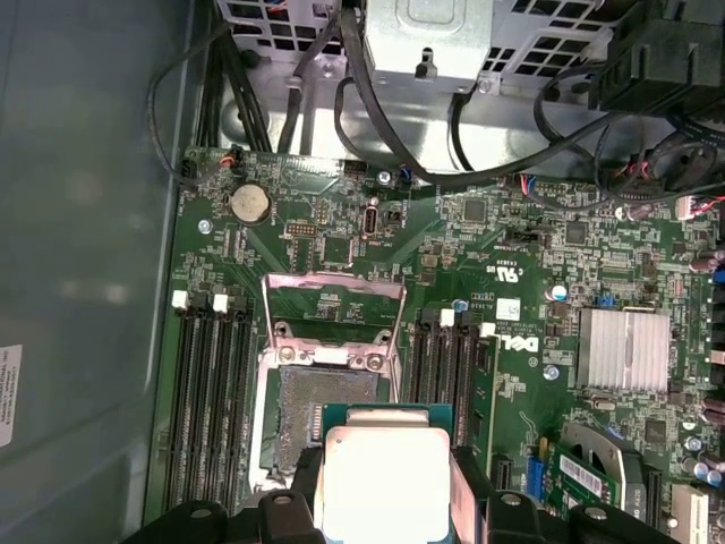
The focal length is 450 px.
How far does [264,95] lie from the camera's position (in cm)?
26.7

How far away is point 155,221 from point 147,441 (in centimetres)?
11.6

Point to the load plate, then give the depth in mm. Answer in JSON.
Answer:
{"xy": [334, 304], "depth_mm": 244}

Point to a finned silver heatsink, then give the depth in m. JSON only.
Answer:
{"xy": [623, 350], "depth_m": 0.237}

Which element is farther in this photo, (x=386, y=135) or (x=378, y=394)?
(x=378, y=394)

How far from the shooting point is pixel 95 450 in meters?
0.187

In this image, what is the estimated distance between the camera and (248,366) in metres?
0.238

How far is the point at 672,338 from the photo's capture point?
9.81 inches

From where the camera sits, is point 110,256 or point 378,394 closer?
point 110,256

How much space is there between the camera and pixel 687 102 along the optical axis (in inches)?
7.60

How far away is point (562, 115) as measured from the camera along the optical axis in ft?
0.884

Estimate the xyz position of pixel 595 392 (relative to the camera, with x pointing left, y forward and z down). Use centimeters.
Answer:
(-12.9, 24.6, 6.3)

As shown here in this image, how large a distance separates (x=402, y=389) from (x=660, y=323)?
0.144 m

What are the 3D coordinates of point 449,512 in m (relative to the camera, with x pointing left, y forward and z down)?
(-0.030, 0.152, 0.080)

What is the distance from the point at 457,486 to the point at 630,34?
196 mm

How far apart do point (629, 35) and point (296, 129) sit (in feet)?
0.559

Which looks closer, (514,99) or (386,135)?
(386,135)

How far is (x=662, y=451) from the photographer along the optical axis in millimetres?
245

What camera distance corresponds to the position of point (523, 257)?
24.9cm
